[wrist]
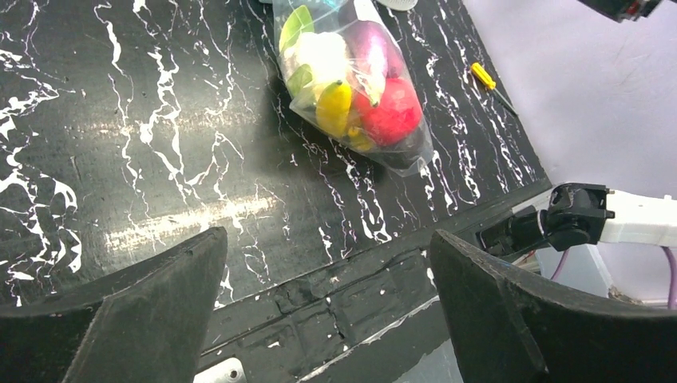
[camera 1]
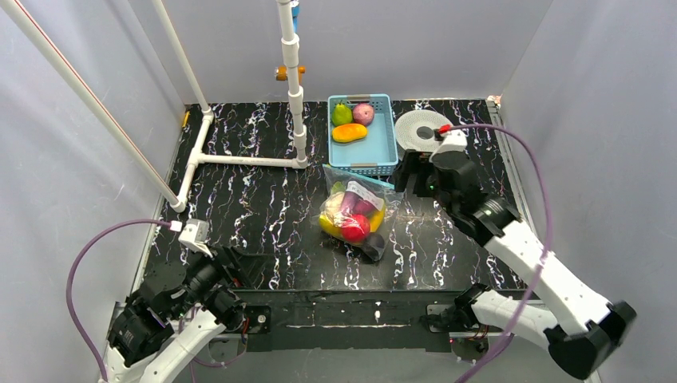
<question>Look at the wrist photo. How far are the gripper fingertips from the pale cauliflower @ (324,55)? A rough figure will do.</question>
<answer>approx. 268 millimetres</answer>
